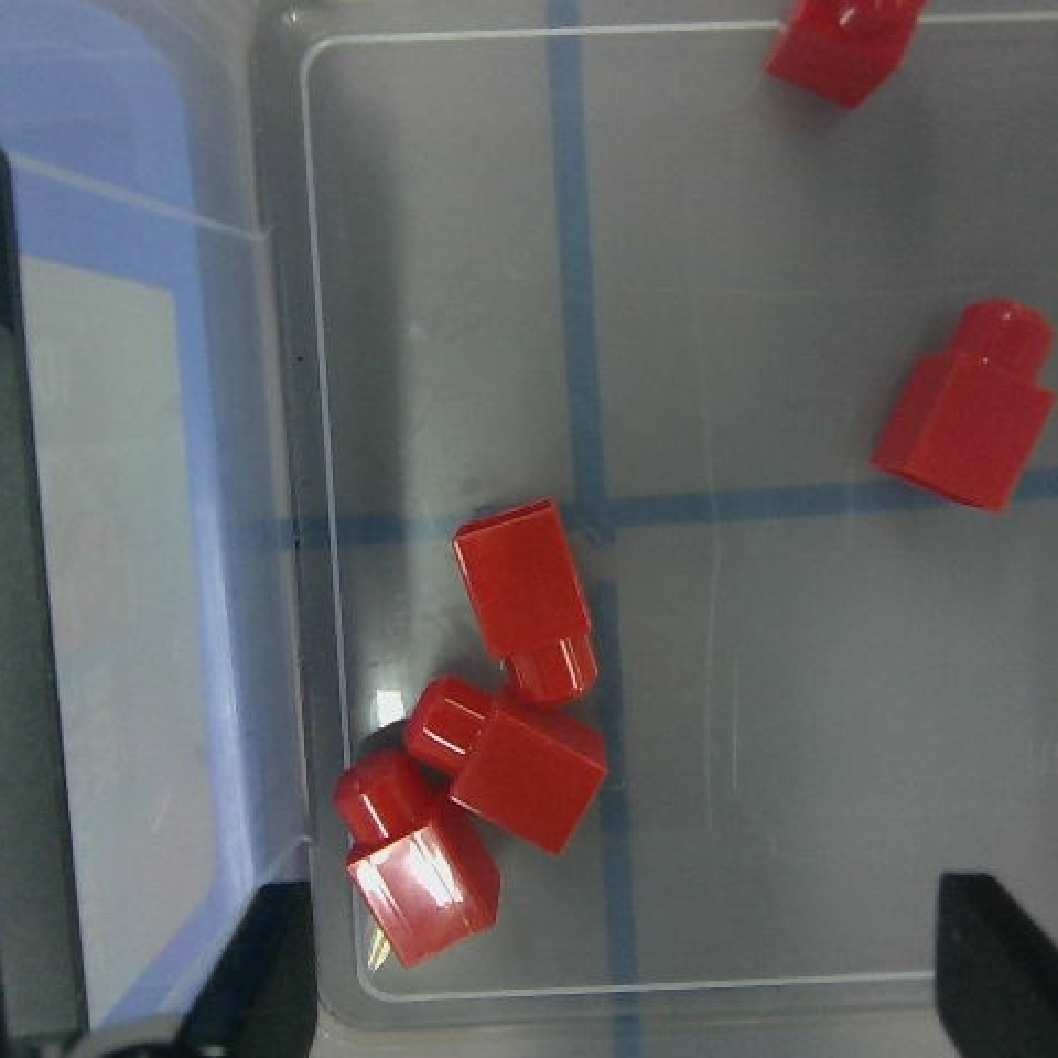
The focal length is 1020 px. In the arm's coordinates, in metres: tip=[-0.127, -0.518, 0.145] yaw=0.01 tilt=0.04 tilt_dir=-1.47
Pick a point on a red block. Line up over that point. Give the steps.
Red block: at (962, 435)
Spot straight below the gripper: (578, 647)
Error right in the picture ~ 0.113 m
Error up in the picture ~ 0.064 m
Picture right, in the arm's axes = (cos(yaw), sin(yaw)) = (cos(0.01), sin(0.01)) = (1.000, 0.010)
Picture up, in the arm's axes = (-sin(yaw), cos(yaw)) = (-0.010, 1.000)
Move = error right * picture right + error up * picture up = 0.113 * (1.000, 0.010) + 0.064 * (-0.010, 1.000) = (0.112, 0.065) m
Goal = tip + move = (-0.127, -0.518) + (0.112, 0.065) = (-0.015, -0.453) m
Length of the move = sqrt(0.112**2 + 0.065**2) = 0.129 m
Lined up before the move (within 0.02 m)? 0.129 >= 0.02, so no
